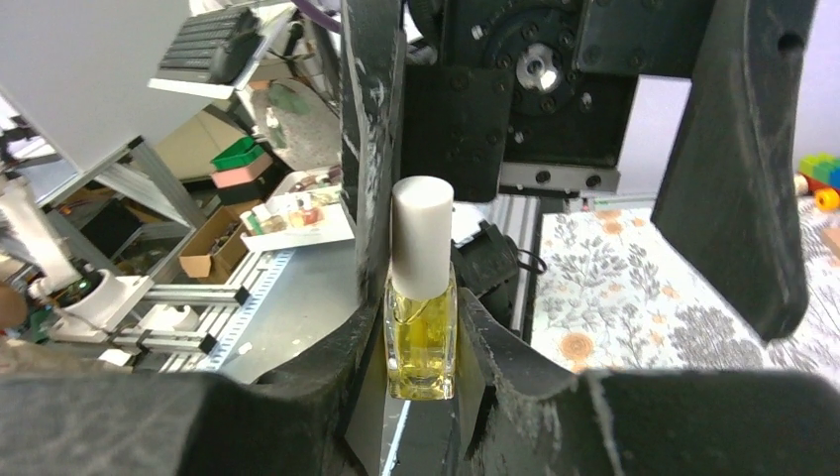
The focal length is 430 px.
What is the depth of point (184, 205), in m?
2.222
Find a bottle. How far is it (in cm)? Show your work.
Location: (421, 301)
Endpoints: (386, 288), (456, 288)
Size in pixels = 456 - 386 = 70 px
Physical size ≈ 1.9 cm
Distance from the camera = focal length * physical size / size in pixels = 430 * 1.9 / 70 = 11.7 cm
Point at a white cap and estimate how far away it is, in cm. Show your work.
Location: (424, 193)
Endpoints: (419, 300), (423, 177)
Size in pixels = sqrt((423 - 419)^2 + (300 - 177)^2) = 123 px
Physical size ≈ 3.3 cm
Distance from the camera = focal length * physical size / size in pixels = 430 * 3.3 / 123 = 11.5 cm
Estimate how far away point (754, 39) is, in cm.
11.3
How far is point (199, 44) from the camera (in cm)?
76.0
